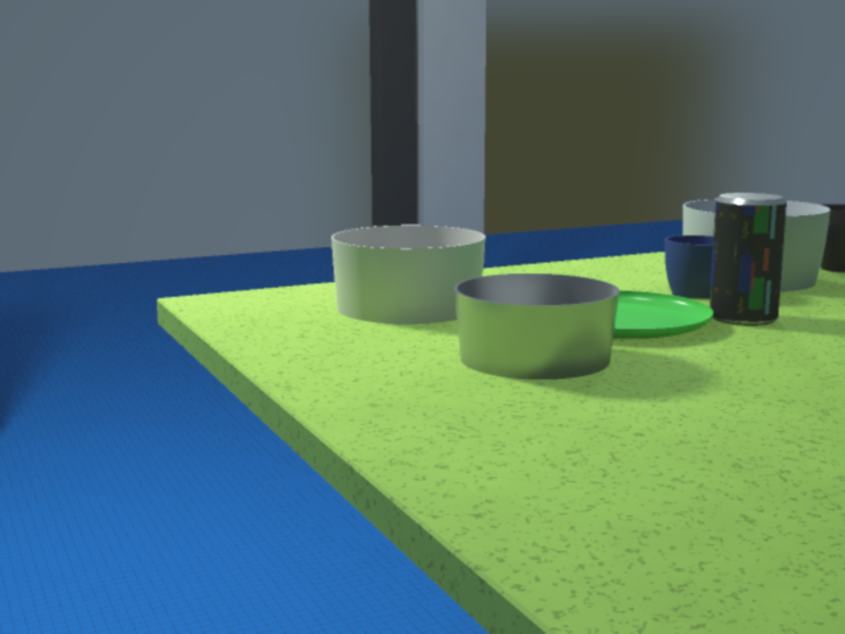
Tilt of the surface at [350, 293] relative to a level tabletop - 86°
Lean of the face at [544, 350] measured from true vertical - 5°
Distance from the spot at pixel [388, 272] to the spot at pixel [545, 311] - 238 millimetres
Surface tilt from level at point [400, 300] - 87°
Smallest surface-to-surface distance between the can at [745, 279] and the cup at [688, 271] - 54 millimetres
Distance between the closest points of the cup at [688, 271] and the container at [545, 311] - 232 millimetres
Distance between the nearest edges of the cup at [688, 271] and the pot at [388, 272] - 207 millimetres
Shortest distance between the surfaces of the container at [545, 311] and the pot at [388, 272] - 85 millimetres
